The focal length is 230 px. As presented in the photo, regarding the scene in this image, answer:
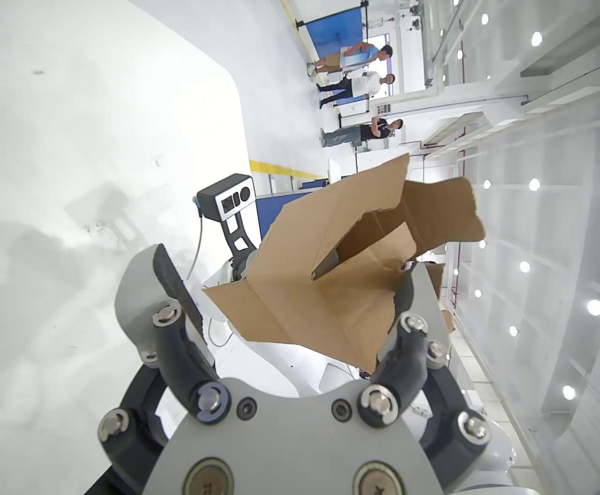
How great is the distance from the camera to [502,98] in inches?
161.77

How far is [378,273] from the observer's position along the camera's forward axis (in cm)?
12.0

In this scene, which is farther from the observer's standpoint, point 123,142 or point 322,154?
point 322,154

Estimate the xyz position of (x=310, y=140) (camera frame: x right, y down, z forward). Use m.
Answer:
(0.317, -1.960, 3.878)

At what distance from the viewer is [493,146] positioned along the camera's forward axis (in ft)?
16.501

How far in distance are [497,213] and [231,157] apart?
269.66 inches

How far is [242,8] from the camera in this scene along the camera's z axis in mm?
1890

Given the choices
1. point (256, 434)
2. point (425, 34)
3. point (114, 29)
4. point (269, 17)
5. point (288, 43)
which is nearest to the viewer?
point (256, 434)

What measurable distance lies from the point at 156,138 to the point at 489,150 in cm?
734.9

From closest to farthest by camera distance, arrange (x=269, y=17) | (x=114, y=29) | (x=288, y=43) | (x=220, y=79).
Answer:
1. (x=114, y=29)
2. (x=220, y=79)
3. (x=269, y=17)
4. (x=288, y=43)

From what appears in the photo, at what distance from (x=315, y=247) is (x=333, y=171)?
7.464 ft

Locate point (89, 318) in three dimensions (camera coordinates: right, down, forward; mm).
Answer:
(-232, 75, 244)

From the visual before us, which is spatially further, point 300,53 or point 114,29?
point 300,53

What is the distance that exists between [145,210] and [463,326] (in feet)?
25.954

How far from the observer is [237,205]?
0.264 metres

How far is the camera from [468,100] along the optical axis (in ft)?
14.284

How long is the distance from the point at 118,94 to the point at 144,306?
0.351m

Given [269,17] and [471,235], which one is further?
[269,17]

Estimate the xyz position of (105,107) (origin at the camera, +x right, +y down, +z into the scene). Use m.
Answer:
(-0.234, -0.182, 0.263)

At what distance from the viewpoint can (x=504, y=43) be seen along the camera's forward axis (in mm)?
3612

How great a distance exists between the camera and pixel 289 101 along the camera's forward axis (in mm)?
2983

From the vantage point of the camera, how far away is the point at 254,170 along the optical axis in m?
2.049

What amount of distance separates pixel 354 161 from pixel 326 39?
3.395m
